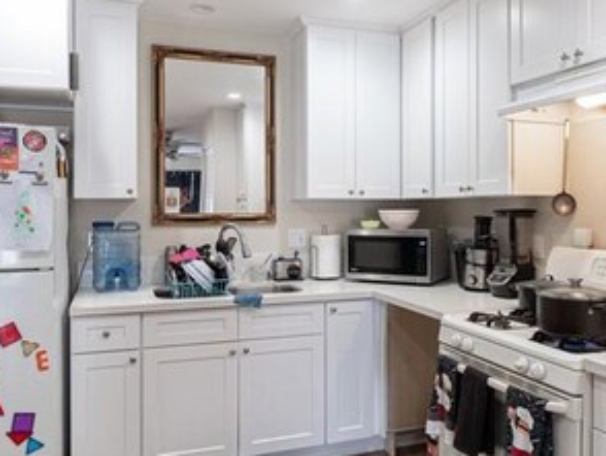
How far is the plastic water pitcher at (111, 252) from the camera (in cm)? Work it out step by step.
Endpoints: (115, 221), (115, 291)
True span ≈ 37.7 cm
Apparent span = 291 - 221 = 70 px
Focal length ≈ 550 px
Distance from the camera = focal length · true span / apparent span = 550 · 37.7 / 70 = 296.2 cm
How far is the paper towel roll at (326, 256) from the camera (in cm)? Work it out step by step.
Endpoints: (326, 233), (326, 279)
True span ≈ 28.4 cm
Apparent span = 279 - 233 = 46 px
Distance from the camera = focal length · true span / apparent span = 550 · 28.4 / 46 = 339.6 cm
